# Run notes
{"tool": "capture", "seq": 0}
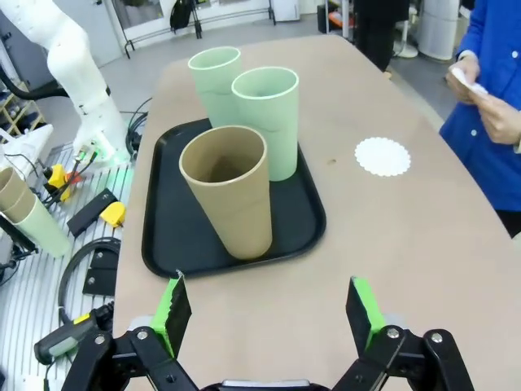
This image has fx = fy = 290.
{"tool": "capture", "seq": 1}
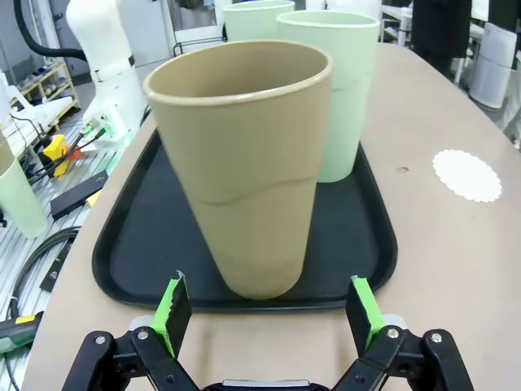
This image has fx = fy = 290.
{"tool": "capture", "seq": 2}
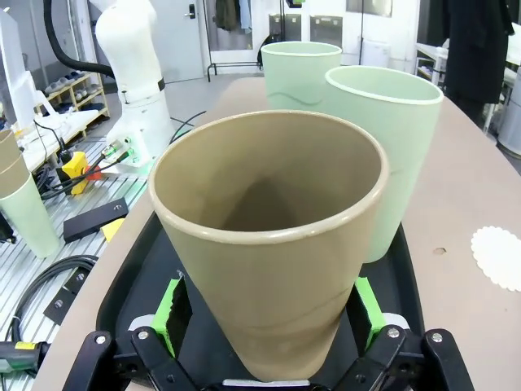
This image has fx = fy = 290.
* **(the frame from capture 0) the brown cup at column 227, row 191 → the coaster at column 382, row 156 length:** 0.322 m
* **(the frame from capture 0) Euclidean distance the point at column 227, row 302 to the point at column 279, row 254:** 0.091 m
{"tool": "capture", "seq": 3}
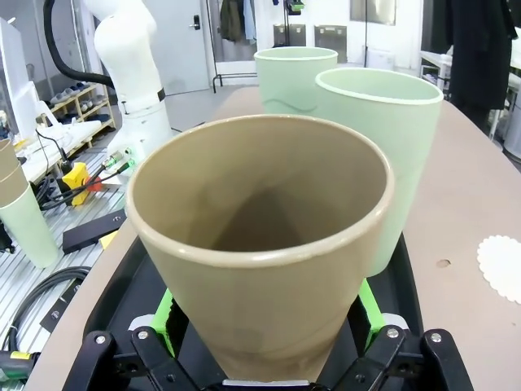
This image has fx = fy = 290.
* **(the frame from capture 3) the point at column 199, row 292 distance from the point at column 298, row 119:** 0.078 m
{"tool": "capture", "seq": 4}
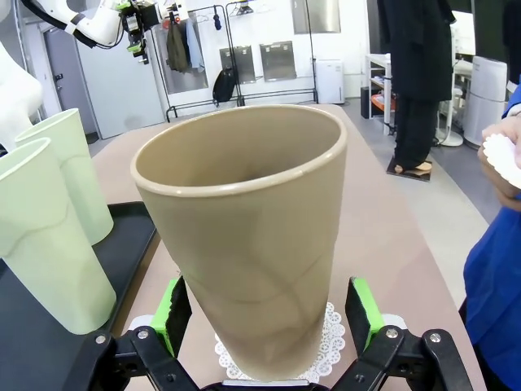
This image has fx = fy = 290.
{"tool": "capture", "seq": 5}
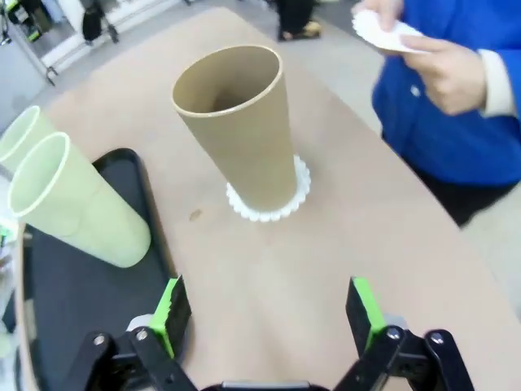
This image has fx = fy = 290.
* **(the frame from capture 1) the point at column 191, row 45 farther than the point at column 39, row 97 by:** 1.302 m
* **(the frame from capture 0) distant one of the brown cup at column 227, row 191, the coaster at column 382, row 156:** the coaster
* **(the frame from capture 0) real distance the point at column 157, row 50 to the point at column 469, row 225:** 3.983 m
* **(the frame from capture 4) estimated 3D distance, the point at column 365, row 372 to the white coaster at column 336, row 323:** 0.141 m
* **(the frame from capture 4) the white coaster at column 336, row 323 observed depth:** 0.205 m
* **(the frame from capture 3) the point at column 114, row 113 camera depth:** 3.673 m
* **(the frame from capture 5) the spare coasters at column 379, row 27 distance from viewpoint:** 0.273 m
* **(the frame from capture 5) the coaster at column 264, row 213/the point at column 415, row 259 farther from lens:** the coaster at column 264, row 213
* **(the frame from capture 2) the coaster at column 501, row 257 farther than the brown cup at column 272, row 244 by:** 0.178 m
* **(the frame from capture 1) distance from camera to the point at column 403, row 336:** 0.089 m
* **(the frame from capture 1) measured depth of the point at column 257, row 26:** 0.281 m
